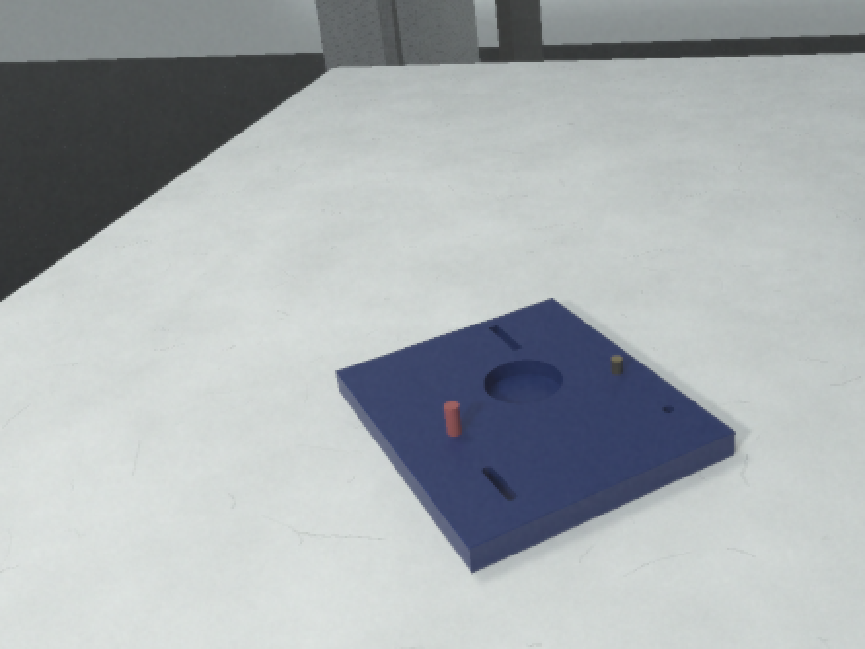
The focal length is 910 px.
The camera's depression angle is 29°.
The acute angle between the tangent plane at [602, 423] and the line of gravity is 90°.
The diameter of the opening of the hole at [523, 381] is 3.5 centimeters.
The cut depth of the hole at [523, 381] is 0.8 centimeters.
